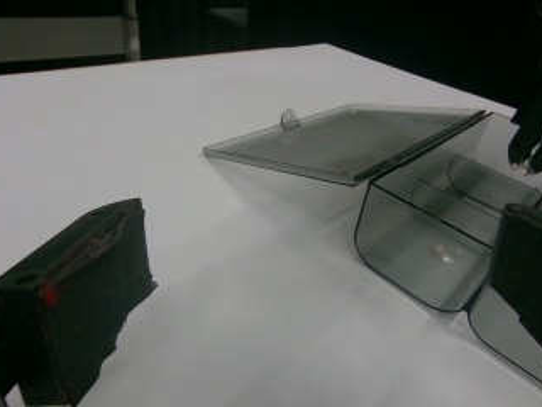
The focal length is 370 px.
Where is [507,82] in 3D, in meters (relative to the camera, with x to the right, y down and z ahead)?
(0.422, -0.217, 0.637)

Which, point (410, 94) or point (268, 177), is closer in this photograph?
point (268, 177)

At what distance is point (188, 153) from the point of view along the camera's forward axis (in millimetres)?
261

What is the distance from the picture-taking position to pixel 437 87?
0.482 metres

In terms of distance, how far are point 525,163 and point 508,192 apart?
4.30 inches

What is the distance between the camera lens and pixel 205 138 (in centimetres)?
28.3

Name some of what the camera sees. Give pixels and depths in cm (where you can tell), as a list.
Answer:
- open lid (341,141)
- box (417,246): 15.9 cm

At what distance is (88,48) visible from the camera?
5.489 feet

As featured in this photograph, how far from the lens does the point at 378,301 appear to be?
0.551ft

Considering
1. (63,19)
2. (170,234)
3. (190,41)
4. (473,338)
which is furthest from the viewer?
(190,41)

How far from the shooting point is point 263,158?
249mm

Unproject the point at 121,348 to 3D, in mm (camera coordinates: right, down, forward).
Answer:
(-55, 53, 137)

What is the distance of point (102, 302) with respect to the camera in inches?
2.96

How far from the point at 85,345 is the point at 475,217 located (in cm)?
23.3

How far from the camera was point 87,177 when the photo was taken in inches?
8.76

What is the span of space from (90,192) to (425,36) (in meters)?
0.769

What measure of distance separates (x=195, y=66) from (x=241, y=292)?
1.099 ft

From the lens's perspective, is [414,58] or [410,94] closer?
[410,94]
